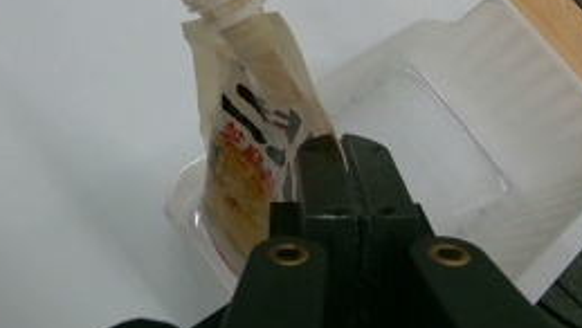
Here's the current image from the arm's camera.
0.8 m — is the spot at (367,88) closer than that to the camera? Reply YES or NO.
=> YES
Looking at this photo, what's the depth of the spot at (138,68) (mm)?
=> Close to 321 mm.
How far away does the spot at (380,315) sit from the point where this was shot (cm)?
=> Its depth is about 8 cm.
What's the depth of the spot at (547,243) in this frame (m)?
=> About 0.26 m from the camera.
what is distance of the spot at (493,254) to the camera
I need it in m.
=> 0.32 m from the camera.
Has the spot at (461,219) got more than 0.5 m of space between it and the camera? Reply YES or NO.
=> NO
